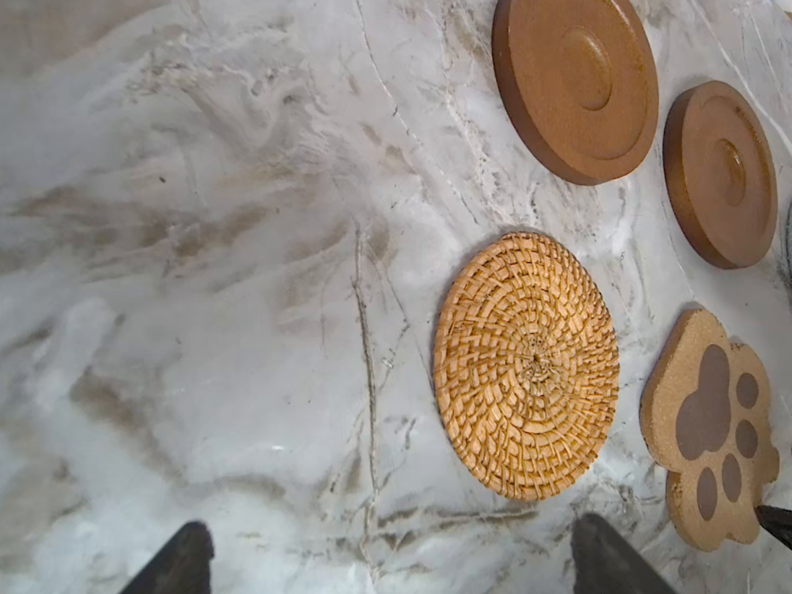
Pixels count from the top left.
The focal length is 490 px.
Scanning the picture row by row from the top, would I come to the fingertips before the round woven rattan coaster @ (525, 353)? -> No.
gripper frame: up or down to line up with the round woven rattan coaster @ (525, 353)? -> Down.
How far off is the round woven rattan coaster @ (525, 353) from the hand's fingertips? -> 129 mm.
